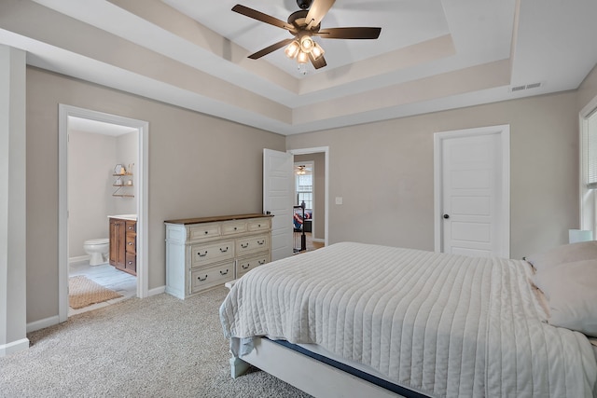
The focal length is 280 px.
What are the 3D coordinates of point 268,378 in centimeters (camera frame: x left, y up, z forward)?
(20, -119, 183)

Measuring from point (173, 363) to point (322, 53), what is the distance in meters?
2.76

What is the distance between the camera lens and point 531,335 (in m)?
1.02

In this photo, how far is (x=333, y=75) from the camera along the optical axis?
3611mm

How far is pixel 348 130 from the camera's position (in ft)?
15.0

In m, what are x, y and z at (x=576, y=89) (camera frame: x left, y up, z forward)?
(-2.97, 1.17, 2.97)

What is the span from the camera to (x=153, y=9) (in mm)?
2250

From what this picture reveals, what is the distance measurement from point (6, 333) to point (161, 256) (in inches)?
58.3

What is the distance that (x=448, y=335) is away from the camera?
1092 millimetres

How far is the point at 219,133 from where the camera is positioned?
13.5ft

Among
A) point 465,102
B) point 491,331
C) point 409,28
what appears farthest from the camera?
point 465,102

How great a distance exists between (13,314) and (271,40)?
330cm

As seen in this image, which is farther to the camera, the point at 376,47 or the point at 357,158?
the point at 357,158

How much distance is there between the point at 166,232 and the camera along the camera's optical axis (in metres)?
3.48

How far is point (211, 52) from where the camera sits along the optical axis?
9.01ft

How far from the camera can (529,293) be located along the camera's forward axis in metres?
1.46

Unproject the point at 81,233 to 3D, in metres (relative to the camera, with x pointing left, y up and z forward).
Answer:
(3.90, -0.62, 4.98)

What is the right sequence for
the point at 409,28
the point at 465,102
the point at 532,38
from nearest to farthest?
the point at 532,38
the point at 409,28
the point at 465,102

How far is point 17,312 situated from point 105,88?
2204 millimetres

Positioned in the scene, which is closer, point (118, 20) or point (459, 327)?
point (459, 327)

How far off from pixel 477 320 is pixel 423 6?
2504 millimetres

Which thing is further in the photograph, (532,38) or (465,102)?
(465,102)

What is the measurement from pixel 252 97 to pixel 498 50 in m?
2.82
